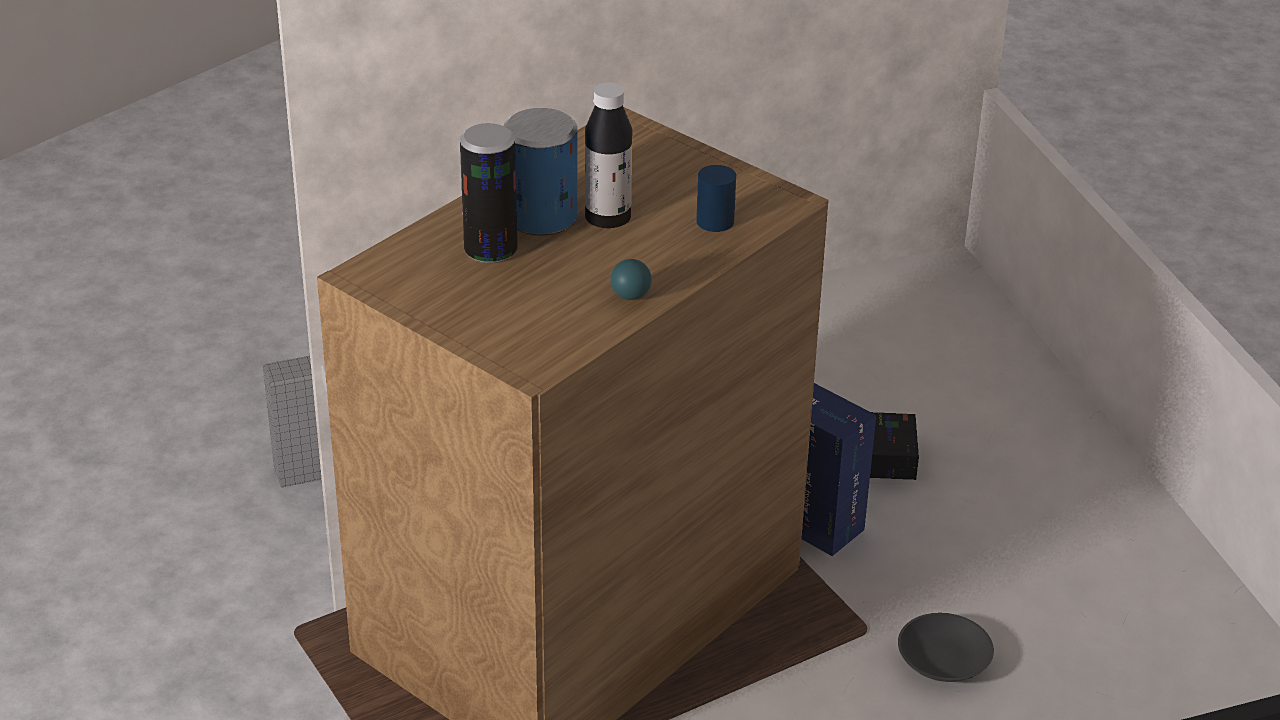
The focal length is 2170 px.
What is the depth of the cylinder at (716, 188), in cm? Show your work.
Real size ≈ 6.7 cm
Endpoints: (715, 231), (717, 165)
Size in the image = √((717 − 715)² + (231 − 165)²) = 66 px
Depth = focal length × real size ÷ size in the image = 2170 × 6.7 ÷ 66 = 220.3 cm
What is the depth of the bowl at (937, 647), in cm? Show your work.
Real size ≈ 10.6 cm
Endpoints: (898, 647), (993, 647)
Size in the image = 993 − 898 = 95 px
Depth = focal length × real size ÷ size in the image = 2170 × 10.6 ÷ 95 = 242.1 cm
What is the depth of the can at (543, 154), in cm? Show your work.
Real size ≈ 12.6 cm
Endpoints: (538, 108), (554, 233)
Size in the image = √((554 − 538)² + (233 − 108)²) = 126 px
Depth = focal length × real size ÷ size in the image = 2170 × 12.6 ÷ 126 = 217.0 cm
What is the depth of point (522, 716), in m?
2.247
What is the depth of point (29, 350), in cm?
421.9
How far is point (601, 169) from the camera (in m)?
2.165
